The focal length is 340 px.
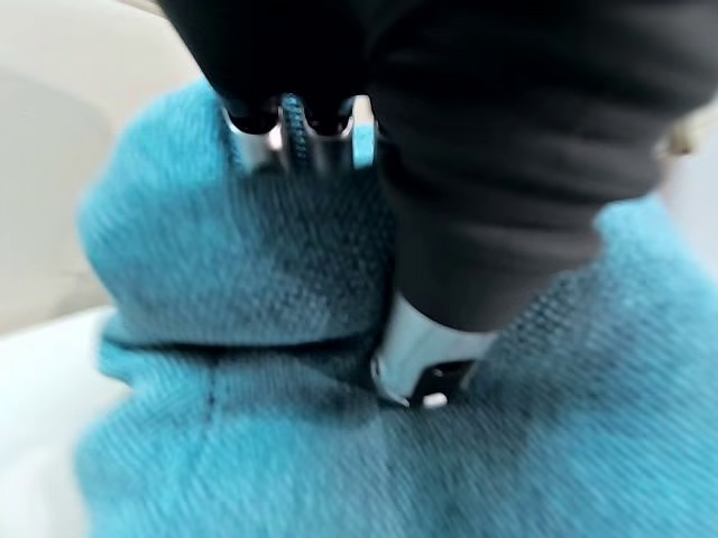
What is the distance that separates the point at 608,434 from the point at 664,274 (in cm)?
4.2

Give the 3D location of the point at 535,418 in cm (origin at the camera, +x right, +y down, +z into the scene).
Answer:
(4.4, 3.7, 9.0)

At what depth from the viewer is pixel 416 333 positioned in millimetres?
83

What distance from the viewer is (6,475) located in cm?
11.1

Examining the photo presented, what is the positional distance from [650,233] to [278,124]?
96 millimetres

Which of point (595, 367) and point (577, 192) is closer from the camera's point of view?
point (577, 192)

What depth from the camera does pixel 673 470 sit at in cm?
7.9

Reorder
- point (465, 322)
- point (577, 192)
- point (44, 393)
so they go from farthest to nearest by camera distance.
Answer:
point (44, 393) → point (465, 322) → point (577, 192)

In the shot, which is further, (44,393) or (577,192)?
(44,393)

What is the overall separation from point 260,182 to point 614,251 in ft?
0.290

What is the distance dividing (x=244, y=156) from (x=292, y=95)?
0.020 m

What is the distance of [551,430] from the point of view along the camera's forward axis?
89 mm

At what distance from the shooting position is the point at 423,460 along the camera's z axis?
0.093 meters

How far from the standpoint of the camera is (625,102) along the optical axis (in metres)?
0.049

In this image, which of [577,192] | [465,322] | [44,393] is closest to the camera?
[577,192]

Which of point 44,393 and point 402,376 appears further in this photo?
point 44,393

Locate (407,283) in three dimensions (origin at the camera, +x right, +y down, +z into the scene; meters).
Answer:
(0.009, 0.001, 0.078)

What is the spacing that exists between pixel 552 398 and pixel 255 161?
0.325 feet

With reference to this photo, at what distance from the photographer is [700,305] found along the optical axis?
0.080 m

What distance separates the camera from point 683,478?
0.078m

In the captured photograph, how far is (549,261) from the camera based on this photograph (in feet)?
0.210

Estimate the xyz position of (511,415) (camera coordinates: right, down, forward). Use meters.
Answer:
(0.039, 0.037, 0.092)

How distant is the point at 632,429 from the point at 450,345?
0.162ft
